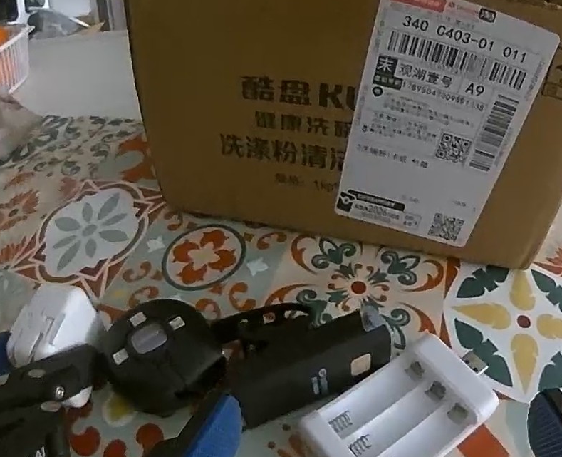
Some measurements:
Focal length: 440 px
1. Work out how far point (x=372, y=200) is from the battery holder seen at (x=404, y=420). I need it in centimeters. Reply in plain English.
The segment joining point (x=372, y=200) and the battery holder seen at (x=404, y=420) has a length of 12 centimetres.
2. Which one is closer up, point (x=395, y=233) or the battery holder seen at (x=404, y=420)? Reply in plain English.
Between the battery holder seen at (x=404, y=420) and point (x=395, y=233), the nearer to the camera turns out to be the battery holder seen at (x=404, y=420).
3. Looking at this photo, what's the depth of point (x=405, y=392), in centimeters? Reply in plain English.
From where the picture was taken, point (x=405, y=392) is about 18 centimetres away.
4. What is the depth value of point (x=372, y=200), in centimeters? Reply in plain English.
The z-distance from the camera to point (x=372, y=200) is 23 centimetres.
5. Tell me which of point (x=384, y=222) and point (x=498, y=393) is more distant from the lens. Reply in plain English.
Comparing point (x=498, y=393) and point (x=384, y=222), the more distant object is point (x=384, y=222).
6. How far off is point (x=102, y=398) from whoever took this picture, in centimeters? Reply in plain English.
Looking through the camera, point (x=102, y=398) is about 19 centimetres away.
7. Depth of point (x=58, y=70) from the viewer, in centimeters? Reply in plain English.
In camera coordinates, point (x=58, y=70) has a depth of 57 centimetres.
